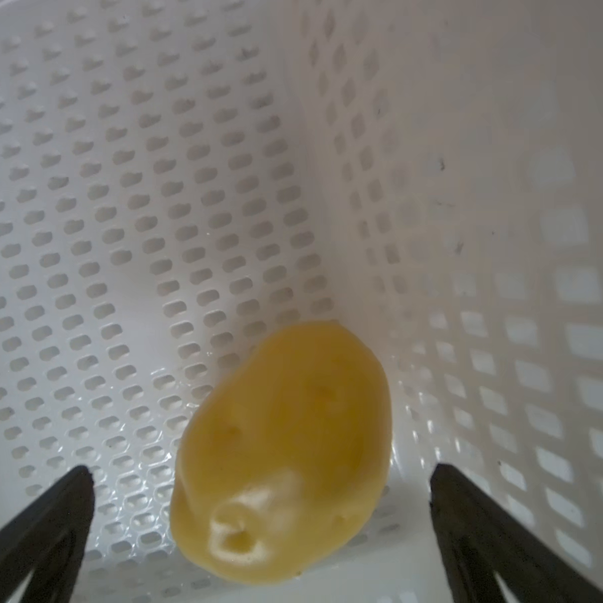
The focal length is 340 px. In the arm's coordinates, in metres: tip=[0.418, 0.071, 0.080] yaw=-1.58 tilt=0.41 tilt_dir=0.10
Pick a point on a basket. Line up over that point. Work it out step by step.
Basket: at (81, 209)
Where the gripper would land: (259, 479)
Gap right in the picture ≈ -0.084 m
Gap up in the picture ≈ 0.082 m
Picture right, in the arm's axes = (cos(yaw), sin(yaw)) = (cos(-1.58), sin(-1.58)) = (-0.009, -1.000)
Picture up, in the arm's axes = (-sin(yaw), cos(yaw)) = (1.000, -0.009)
Move = gap right × picture right + gap up × picture up = -0.084 × (-0.009, -1.000) + 0.082 × (1.000, -0.009) = (0.083, 0.083) m
Target = tip + move = (0.418, 0.071) + (0.083, 0.083) = (0.501, 0.154) m
Distance to move = √(0.083² + 0.083²) = 0.117 m
Lined up already (within 0.02 m)? 0.117 ≥ 0.02, so no
